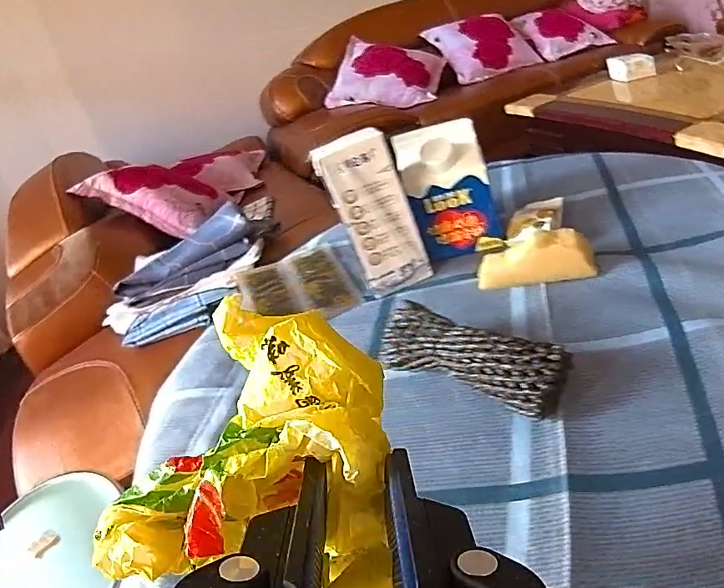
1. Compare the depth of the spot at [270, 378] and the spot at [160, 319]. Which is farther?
Checking the spot at [270, 378] against the spot at [160, 319], the farther from the camera turns out to be the spot at [160, 319].
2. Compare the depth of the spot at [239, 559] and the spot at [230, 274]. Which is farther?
Checking the spot at [239, 559] against the spot at [230, 274], the farther from the camera turns out to be the spot at [230, 274].
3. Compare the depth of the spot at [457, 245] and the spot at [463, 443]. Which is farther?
Checking the spot at [457, 245] against the spot at [463, 443], the farther from the camera turns out to be the spot at [457, 245].
